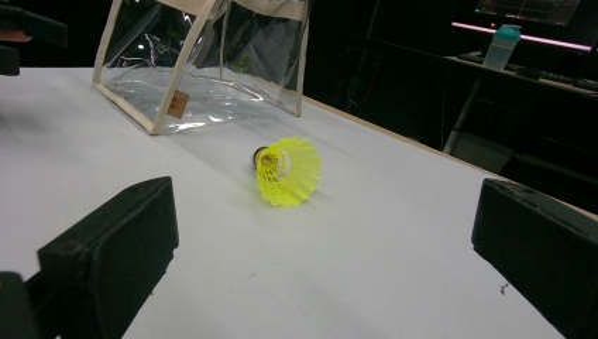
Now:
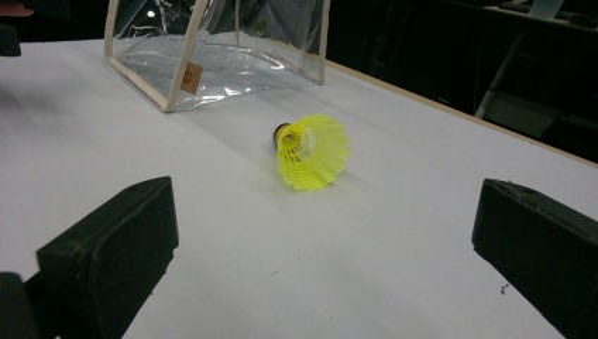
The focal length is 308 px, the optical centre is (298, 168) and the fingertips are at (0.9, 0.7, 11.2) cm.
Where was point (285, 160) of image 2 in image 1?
[263, 179]
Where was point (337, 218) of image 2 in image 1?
[311, 230]
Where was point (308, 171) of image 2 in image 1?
[284, 190]
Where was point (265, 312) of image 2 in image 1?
[244, 311]
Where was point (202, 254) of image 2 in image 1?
[183, 259]
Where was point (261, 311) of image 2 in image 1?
[240, 310]
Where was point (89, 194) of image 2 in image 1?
[76, 204]
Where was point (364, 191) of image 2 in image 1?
[336, 208]
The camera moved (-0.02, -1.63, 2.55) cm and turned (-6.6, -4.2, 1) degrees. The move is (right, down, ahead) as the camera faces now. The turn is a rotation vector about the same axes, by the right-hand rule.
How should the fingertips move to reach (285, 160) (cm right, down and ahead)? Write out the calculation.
Match in image 1: (263, 179)
Lens distortion: small
Without the rotation = (263, 179) rotated by (6.6, 4.2, -1) degrees = (286, 144)
Shift in y = 144 - 160 = -16 px
Pixels from centre = 144 - 168 = -24 px
Depth = (focal length * move down - pixels from centre * move ahead) / shift = (308 * (-1.63) - (-24) * 2.55) / (-16) = (-502.04 - (-61.2)) / (-16) = -440.84 / (-16) = 27.6 cm
Right of the camera = (x - centre x) * depth / focal length = (285 - 298) * 27.6 / 308 = -1.2 cm
Down from the camera = (y - centre y) * depth / focal length = (160 - 168) * 27.6 / 308 = -0.7 cm
From the fingertips = (right, down, depth) - fingertips = (-1.2, -0.7, 27.6) - (0.9, 0.7, 11.2) = (-2.1, -1.4, 16.4) cm
Is that point where the fingertips would close? no
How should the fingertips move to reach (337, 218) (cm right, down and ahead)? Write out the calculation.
Match in image 1: (311, 230)
Lens distortion: small
Without the rotation = (311, 230) rotated by (6.6, 4.2, -1) degrees = (334, 194)
Shift in y = 194 - 218 = -24 px
Pixels from centre = 194 - 168 = 26 px
Depth = (focal length * move down - pixels from centre * move ahead) / shift = (308 * (-1.63) - 26 * 2.55) / (-24) = (-502.04 - 66.3) / (-24) = -568.34 / (-24) = 23.7 cm
Right of the camera = (x - centre x) * depth / focal length = (337 - 298) * 23.7 / 308 = 3.0 cm
Down from the camera = (y - centre y) * depth / focal length = (218 - 168) * 23.7 / 308 = 3.8 cm
From the fingertips = (right, down, depth) - fingertips = (3.0, 3.8, 23.7) - (0.9, 0.7, 11.2) = (2.1, 3.1, 12.5) cm
Is that point where the fingertips would close? no
